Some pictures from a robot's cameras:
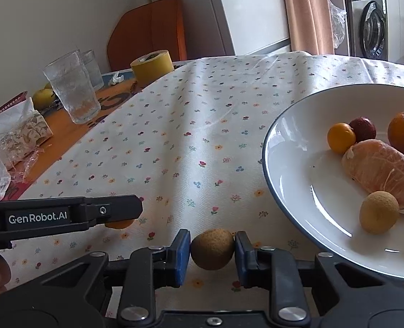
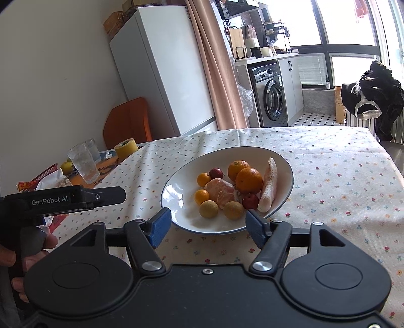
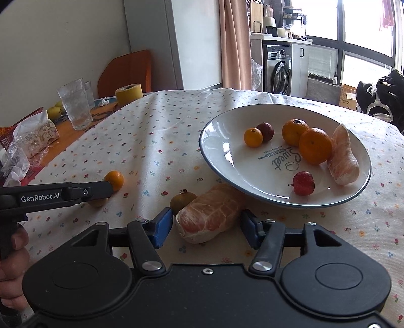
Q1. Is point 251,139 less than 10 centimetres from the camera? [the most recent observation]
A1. No

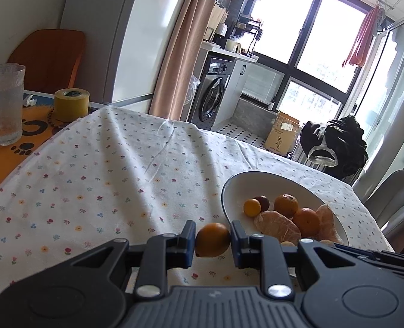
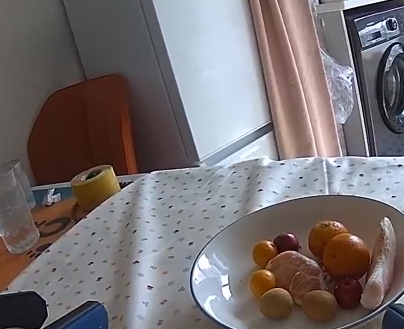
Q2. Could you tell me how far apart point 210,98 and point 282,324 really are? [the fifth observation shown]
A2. About 97.4 centimetres

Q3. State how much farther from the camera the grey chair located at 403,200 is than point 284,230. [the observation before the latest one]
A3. About 53.1 centimetres

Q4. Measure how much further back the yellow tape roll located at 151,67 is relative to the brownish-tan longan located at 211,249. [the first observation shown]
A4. About 35.6 centimetres

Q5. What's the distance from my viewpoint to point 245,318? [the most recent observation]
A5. About 34.8 centimetres

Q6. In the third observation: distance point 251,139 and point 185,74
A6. About 85.5 centimetres

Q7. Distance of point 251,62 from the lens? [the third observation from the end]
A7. About 114.1 centimetres

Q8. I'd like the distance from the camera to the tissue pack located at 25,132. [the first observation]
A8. About 42.0 centimetres

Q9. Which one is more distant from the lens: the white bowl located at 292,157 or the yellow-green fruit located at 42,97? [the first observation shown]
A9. The yellow-green fruit

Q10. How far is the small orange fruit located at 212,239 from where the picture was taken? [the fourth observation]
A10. About 12.9 centimetres

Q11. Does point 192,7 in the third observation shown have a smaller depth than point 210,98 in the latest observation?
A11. Yes

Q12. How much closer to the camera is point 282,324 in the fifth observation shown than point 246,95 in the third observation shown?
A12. 9.5 centimetres

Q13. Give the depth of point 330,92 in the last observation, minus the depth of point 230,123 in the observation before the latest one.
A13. -145.3 centimetres

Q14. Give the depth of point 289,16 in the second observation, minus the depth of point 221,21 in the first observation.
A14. 97.5 centimetres

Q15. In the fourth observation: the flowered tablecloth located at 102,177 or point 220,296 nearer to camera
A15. Point 220,296

